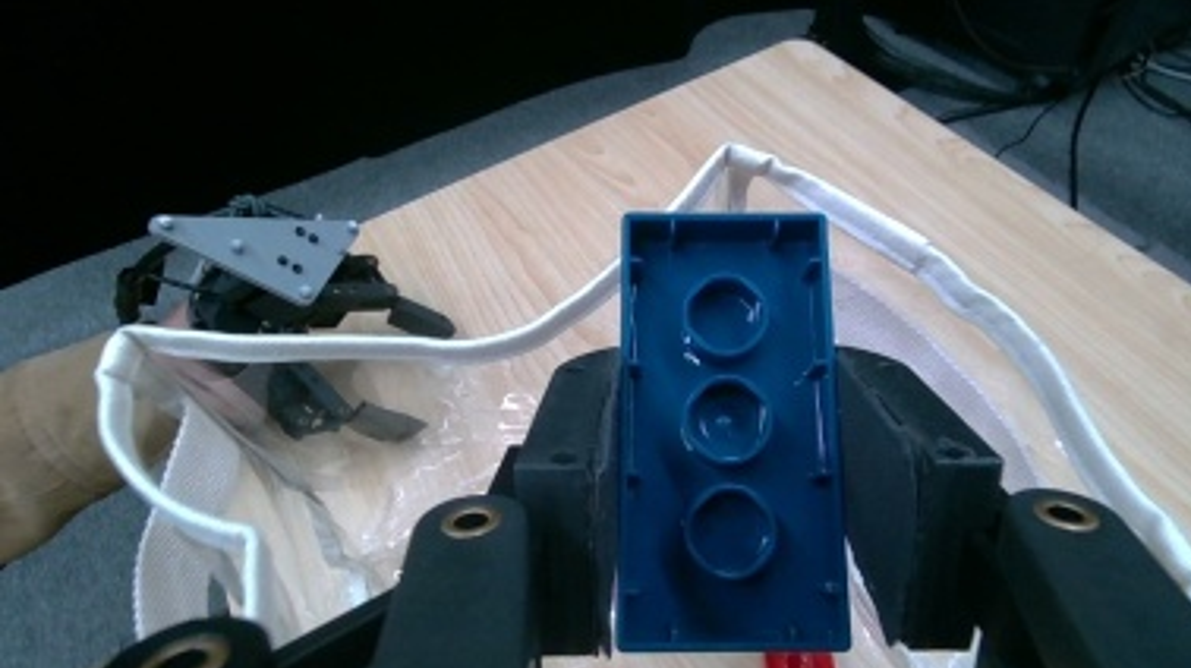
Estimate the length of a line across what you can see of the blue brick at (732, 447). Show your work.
Actual size ~ 6.5 cm
Edge pixels: (732, 215), (732, 650)
Size in the image = 650 - 215 = 435 px
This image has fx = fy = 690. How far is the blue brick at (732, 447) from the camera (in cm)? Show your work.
Depth = focal length * actual size / size in the image = 690 * 6.5 / 435 = 10.3 cm
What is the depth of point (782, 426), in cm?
10.0
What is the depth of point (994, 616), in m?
0.070
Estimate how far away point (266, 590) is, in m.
0.158
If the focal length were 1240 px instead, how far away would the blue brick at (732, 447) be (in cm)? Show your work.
Depth = focal length * actual size / size in the image = 1240 * 6.5 / 435 = 18.5 cm
